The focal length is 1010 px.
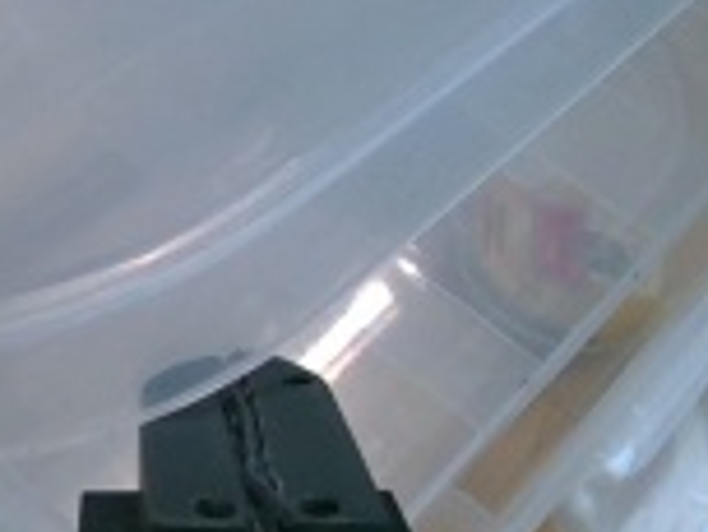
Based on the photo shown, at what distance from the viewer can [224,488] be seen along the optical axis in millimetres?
87

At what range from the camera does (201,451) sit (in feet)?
0.31

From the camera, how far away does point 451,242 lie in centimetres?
37.2

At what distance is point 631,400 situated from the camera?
0.776ft
